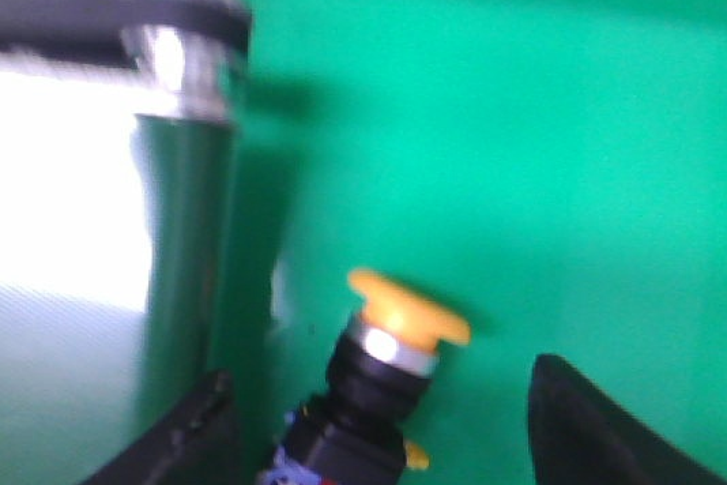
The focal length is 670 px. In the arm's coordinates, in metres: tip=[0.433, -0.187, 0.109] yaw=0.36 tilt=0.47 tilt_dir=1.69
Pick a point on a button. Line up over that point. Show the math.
Button: at (361, 432)
Going straight down, the gripper lands at: (363, 373)
Offset right in the picture ≈ -0.001 m
Offset up in the picture ≈ -0.016 m
Picture right, in the arm's axes = (cos(yaw), sin(yaw)) = (cos(0.36), sin(0.36)) = (0.936, 0.352)
Picture up, in the arm's axes = (-sin(yaw), cos(yaw)) = (-0.352, 0.936)
Move = offset right * picture right + offset up * picture up = -0.001 * (0.936, 0.352) + (-0.016) * (-0.352, 0.936) = (0.005, -0.015) m
Target = tip + move = (0.433, -0.187) + (0.005, -0.015) = (0.438, -0.202) m
Distance to move = sqrt(0.005^2 + (-0.015)^2) = 0.016 m
Lined up before moving (within 0.02 m)? 0.016 < 0.02, so yes
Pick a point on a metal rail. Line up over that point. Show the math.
Metal rail: at (188, 68)
Going straight down, the gripper lands at: (363, 373)
Offset right in the picture ≈ -0.040 m
Offset up in the picture ≈ 0.071 m
Picture right, in the arm's axes = (cos(yaw), sin(yaw)) = (cos(0.36), sin(0.36)) = (0.936, 0.352)
Picture up, in the arm's axes = (-sin(yaw), cos(yaw)) = (-0.352, 0.936)
Move = offset right * picture right + offset up * picture up = -0.040 * (0.936, 0.352) + 0.071 * (-0.352, 0.936) = (-0.062, 0.052) m
Target = tip + move = (0.433, -0.187) + (-0.062, 0.052) = (0.371, -0.135) m
Distance to move = sqrt((-0.062)^2 + 0.052^2) = 0.081 m
Lined up before moving (within 0.02 m)? 0.081 >= 0.02, so no
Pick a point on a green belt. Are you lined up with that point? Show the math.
Green belt: at (558, 126)
Going straight down, the gripper lands at: (363, 373)
Offset right in the picture ≈ 0.068 m
Offset up in the picture ≈ 0.075 m
Picture right, in the arm's axes = (cos(yaw), sin(yaw)) = (cos(0.36), sin(0.36)) = (0.936, 0.352)
Picture up, in the arm's axes = (-sin(yaw), cos(yaw)) = (-0.352, 0.936)
Move = offset right * picture right + offset up * picture up = 0.068 * (0.936, 0.352) + 0.075 * (-0.352, 0.936) = (0.037, 0.094) m
Target = tip + move = (0.433, -0.187) + (0.037, 0.094) = (0.470, -0.093) m
Distance to move = sqrt(0.037^2 + 0.094^2) = 0.101 m
Lined up (within 0.02 m)? 0.101 >= 0.02, so no
